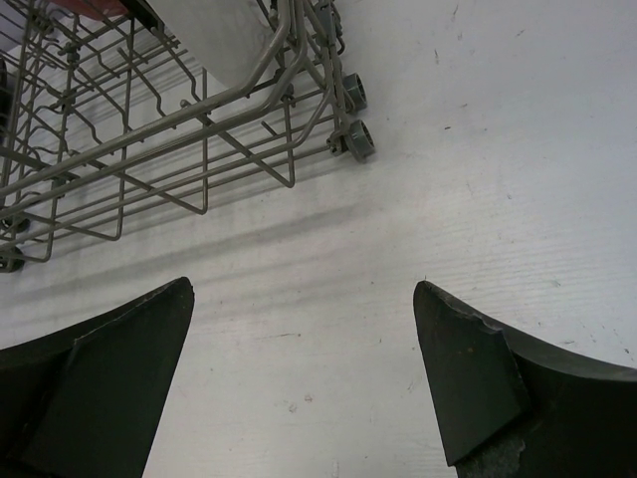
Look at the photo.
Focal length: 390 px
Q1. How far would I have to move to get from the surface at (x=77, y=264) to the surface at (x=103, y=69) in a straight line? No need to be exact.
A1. about 27 cm

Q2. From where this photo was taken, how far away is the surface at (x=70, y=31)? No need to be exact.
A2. about 55 cm

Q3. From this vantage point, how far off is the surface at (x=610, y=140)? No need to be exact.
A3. about 26 cm

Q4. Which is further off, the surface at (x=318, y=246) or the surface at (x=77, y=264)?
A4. the surface at (x=77, y=264)

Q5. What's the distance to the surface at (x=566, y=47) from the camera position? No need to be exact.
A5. about 28 cm

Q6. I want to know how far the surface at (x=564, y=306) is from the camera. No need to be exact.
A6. about 24 cm

